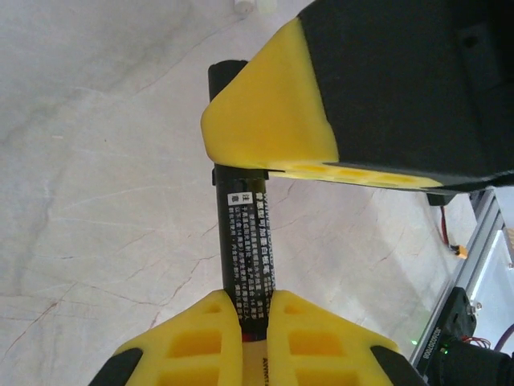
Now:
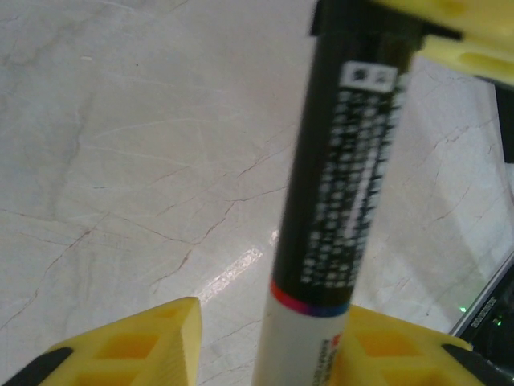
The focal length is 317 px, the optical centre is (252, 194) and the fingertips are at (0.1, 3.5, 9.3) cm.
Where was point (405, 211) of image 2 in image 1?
[353, 255]
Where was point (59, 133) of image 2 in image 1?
[28, 208]
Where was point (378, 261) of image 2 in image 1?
[335, 304]
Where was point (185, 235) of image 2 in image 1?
[153, 297]
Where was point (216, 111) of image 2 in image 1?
[179, 178]
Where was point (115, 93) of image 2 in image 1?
[84, 167]
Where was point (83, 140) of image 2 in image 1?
[52, 212]
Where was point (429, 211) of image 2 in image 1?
[373, 254]
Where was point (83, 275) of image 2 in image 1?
[48, 350]
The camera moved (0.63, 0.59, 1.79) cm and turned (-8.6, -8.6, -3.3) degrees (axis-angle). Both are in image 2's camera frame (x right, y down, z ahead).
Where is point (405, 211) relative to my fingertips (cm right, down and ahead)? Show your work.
Same point in image 1: (353, 255)
Lens distortion: small
With the camera's turn undone = (353, 255) rotated by (8.6, 8.6, 3.3) degrees = (403, 216)
Disparity in y = 216 - 211 = 5 px, too small to triangulate
Depth ≈ 26.9 cm
Right of the camera = (x - centre x) · depth / focal length = (405 - 252) · 26.9 / 317 = 13.0 cm
Down from the camera = (y - centre y) · depth / focal length = (211 - 194) · 26.9 / 317 = 1.4 cm
From the fingertips = (right, down, depth) - fingertips = (13.0, 1.4, 26.9) - (0.1, 3.5, 9.3) = (12.9, -2.1, 17.6) cm
Would the fingertips close on that exact spot? no
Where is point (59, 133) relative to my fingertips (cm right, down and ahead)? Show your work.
Same point in image 1: (28, 208)
Lens distortion: small
With the camera's turn undone = (28, 208) rotated by (8.6, 8.6, 3.3) degrees = (93, 150)
Disparity in x = 93 - 59 = 34 px
Pixels from centre = 93 - 252 = -159 px
Depth = (focal length · move right - pixels from centre · move ahead) / disparity = (317 · 0.63 - (-159) · 1.79) / 34 = (199.71 - (-284.61)) / 34 = 484.32 / 34 = 14.2 cm
Right of the camera = (x - centre x) · depth / focal length = (59 - 252) · 14.2 / 317 = -8.6 cm
Down from the camera = (y - centre y) · depth / focal length = (133 - 194) · 14.2 / 317 = -2.7 cm
From the fingertips = (right, down, depth) - fingertips = (-8.6, -2.7, 14.2) - (0.1, 3.5, 9.3) = (-8.7, -6.2, 4.9) cm
Would the fingertips close on that exact spot? no
